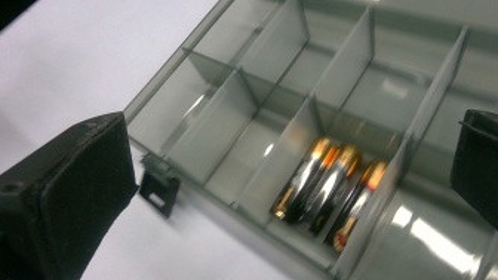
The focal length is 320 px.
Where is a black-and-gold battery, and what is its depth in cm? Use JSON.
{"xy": [286, 208], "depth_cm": 16.1}
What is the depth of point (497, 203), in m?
0.07
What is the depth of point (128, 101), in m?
0.26
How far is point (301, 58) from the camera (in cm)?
22.2
